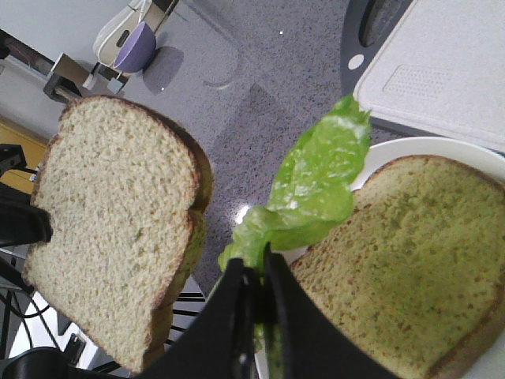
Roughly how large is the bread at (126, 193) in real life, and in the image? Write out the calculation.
True size ≈ 13.4 cm
Opposite edges: (77, 323), (157, 113)
Apparent size = √((157 − 77)² + (323 − 113)²) = 225 px
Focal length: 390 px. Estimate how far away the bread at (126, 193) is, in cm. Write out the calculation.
Distance from the camera = focal length × true size ÷ apparent size = 390 × 13.4 ÷ 225 = 23.2 cm
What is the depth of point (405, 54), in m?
0.309
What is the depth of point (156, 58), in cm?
92.4
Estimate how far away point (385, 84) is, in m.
0.309
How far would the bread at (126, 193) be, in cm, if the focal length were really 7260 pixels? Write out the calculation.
Distance from the camera = focal length × true size ÷ apparent size = 7260 × 13.4 ÷ 225 = 432.4 cm
